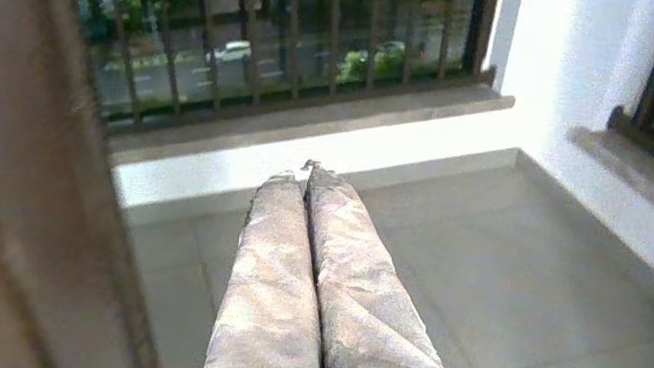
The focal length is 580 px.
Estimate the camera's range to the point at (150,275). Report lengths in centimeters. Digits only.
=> 154.5
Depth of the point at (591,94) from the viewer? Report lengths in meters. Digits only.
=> 1.905
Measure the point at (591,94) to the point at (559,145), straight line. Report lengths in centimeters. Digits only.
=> 18.6
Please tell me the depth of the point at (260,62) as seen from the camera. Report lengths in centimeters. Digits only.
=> 194.3
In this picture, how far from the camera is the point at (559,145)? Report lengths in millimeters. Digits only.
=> 2006
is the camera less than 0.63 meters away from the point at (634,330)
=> no
